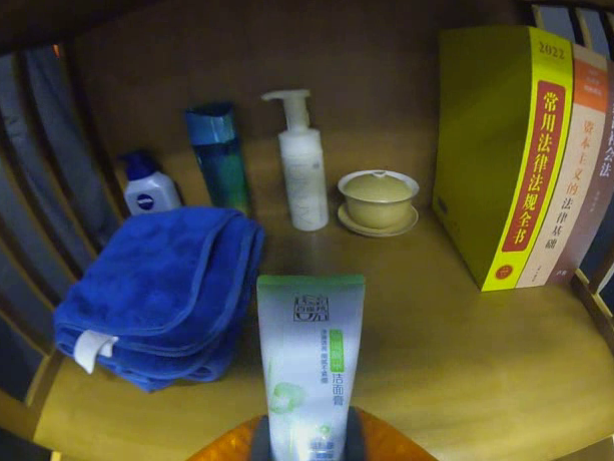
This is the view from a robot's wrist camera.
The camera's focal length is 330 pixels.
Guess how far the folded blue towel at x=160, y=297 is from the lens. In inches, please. 9.4 in
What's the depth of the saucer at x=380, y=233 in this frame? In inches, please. 15.2 in
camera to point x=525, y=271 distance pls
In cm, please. 28.2 cm
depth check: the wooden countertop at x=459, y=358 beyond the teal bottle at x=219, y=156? no
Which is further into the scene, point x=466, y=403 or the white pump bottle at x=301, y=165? the white pump bottle at x=301, y=165
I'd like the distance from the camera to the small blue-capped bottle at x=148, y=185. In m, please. 0.381 m
